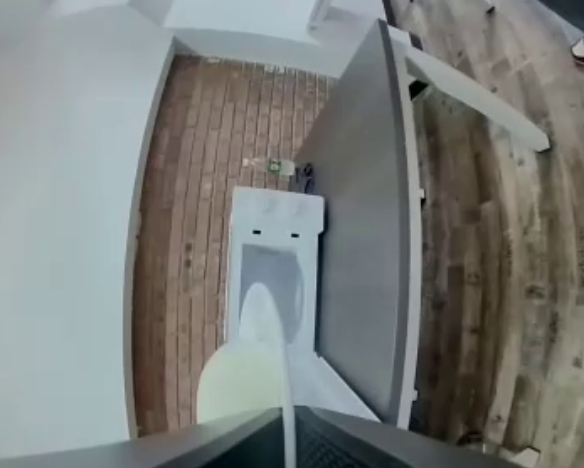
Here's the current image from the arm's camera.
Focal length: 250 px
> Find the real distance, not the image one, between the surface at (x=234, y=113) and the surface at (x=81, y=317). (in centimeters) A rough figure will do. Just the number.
116
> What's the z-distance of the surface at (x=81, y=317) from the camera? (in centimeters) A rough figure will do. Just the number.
80
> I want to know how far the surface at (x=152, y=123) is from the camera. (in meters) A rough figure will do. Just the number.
1.07
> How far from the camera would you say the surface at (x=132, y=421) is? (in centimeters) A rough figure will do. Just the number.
80
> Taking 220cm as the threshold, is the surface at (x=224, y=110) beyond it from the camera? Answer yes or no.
no
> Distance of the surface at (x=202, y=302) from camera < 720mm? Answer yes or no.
no
